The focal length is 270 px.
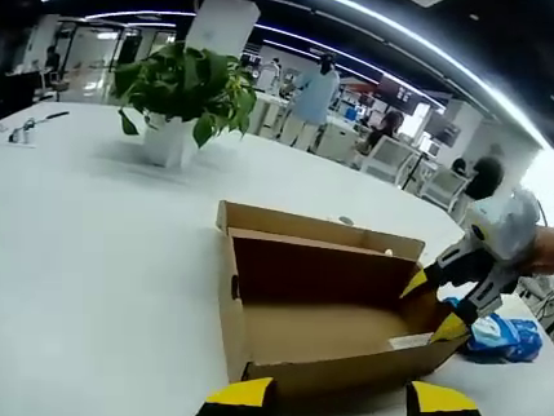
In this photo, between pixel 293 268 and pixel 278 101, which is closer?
pixel 293 268

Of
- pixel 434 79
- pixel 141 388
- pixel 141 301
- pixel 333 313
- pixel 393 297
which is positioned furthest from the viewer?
pixel 434 79

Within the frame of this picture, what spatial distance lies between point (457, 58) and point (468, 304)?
4600mm

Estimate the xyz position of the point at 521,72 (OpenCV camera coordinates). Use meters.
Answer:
(3.166, -2.205, 2.348)

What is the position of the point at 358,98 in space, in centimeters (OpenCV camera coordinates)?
(168.8, -254.4, 566.8)

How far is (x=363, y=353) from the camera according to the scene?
294 mm

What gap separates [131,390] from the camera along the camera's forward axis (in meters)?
0.18

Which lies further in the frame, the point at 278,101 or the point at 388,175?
the point at 278,101

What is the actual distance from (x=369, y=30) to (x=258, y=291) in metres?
5.20

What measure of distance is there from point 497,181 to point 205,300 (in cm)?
357.5

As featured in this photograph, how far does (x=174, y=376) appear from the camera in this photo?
215 millimetres

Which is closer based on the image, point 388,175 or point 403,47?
point 388,175

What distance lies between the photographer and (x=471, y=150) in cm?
477.2

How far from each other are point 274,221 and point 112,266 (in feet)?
0.89

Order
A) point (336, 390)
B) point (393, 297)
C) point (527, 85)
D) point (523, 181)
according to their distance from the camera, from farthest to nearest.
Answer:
point (523, 181) → point (527, 85) → point (393, 297) → point (336, 390)

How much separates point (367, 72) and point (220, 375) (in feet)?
21.09

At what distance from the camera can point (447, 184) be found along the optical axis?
9.079ft

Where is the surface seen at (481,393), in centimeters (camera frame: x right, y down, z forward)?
(29.8, 27.5, 25.1)

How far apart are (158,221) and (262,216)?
0.588 ft

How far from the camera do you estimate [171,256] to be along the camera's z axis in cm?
36.5

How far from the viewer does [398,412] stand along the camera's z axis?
8.69 inches

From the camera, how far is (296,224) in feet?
1.56

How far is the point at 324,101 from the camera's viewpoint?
8.660 feet
